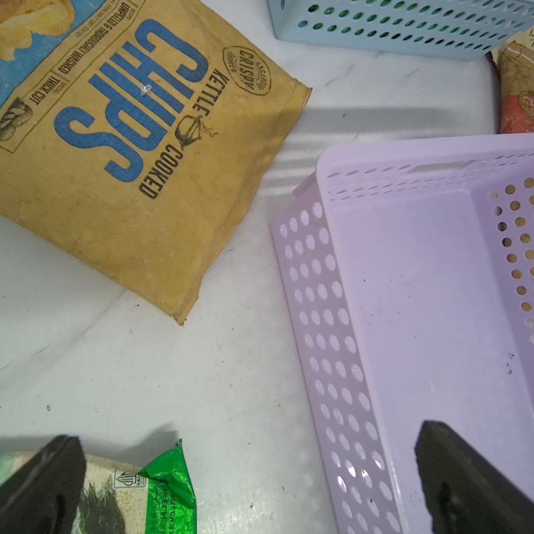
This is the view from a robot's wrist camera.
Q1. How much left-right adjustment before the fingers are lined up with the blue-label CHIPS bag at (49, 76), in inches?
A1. Left 4.2 in

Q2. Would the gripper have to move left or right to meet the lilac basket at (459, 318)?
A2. Right

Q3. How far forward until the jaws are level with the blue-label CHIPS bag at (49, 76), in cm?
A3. 16.0 cm

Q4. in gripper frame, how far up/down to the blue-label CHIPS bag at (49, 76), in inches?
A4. Up 3.4 in

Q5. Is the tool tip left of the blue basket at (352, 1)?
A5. Yes

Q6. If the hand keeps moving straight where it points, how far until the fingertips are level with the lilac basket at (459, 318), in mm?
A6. 180 mm

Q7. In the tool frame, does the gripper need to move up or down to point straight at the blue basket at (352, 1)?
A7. Up

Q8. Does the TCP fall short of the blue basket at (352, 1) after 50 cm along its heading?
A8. No

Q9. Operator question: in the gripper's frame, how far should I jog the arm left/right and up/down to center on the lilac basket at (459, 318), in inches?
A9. Right 8.0 in / down 3.6 in

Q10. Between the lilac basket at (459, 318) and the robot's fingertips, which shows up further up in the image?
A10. The lilac basket at (459, 318)

